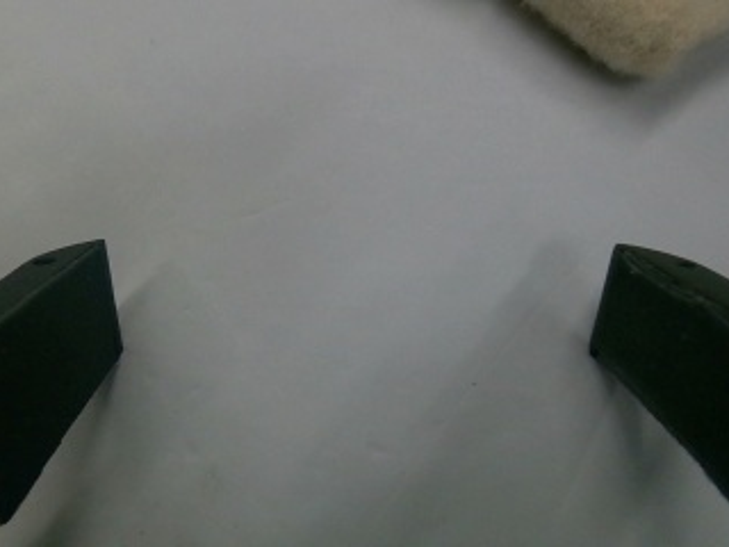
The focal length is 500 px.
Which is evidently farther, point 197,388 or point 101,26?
point 101,26

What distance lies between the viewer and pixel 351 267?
0.10 m

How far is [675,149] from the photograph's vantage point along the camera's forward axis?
0.13 metres

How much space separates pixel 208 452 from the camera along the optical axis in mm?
87

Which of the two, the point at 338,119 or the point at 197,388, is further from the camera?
the point at 338,119

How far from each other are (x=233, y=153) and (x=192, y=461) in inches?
2.68

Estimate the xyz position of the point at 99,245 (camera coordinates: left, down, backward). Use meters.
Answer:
(0.044, -0.005, -0.078)

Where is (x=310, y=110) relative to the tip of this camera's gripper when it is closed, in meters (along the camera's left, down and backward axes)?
(0.014, -0.042, -0.010)

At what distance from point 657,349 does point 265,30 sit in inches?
4.63

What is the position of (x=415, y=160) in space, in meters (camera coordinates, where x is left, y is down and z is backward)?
(-0.012, -0.027, -0.118)

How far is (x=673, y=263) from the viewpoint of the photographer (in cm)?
7.9

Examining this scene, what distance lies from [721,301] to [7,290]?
3.75 inches

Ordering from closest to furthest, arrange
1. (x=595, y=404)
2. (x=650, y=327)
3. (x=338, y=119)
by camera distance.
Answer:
(x=650, y=327) → (x=595, y=404) → (x=338, y=119)

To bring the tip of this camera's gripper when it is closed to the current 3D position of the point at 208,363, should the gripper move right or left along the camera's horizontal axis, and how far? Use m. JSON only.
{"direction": "left", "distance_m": 0.031}

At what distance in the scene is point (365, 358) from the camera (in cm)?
9.7

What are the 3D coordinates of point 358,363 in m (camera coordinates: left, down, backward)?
(0.001, 0.017, -0.096)

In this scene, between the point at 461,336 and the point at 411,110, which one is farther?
the point at 411,110

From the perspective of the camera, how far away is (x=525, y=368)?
0.325 feet

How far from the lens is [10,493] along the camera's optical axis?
59 millimetres

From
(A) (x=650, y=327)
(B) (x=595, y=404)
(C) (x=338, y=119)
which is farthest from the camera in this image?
(C) (x=338, y=119)

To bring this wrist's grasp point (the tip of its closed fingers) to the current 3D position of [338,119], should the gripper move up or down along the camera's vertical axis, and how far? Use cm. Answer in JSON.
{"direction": "up", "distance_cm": 4.0}

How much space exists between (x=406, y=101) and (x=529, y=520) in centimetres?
9.6

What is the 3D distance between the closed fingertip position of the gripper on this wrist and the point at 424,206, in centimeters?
2.1

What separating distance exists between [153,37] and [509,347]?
4.64 inches

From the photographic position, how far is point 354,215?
11.0cm

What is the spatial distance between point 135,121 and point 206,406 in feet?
0.23

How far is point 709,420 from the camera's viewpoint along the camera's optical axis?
68 millimetres
